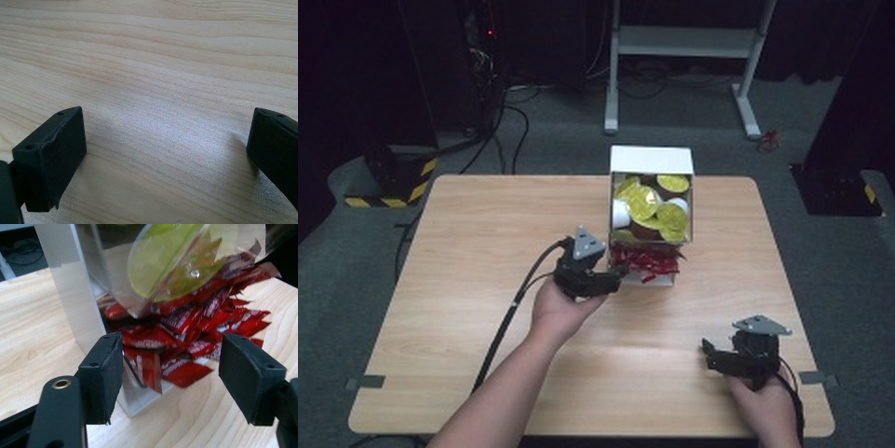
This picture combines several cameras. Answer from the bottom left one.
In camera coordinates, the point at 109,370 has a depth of 3.1 inches.
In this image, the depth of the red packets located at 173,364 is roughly 5.3 inches.
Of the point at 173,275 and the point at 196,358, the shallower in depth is the point at 173,275.
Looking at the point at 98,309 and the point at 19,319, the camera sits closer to the point at 98,309.
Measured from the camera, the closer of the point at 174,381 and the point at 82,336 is the point at 174,381.
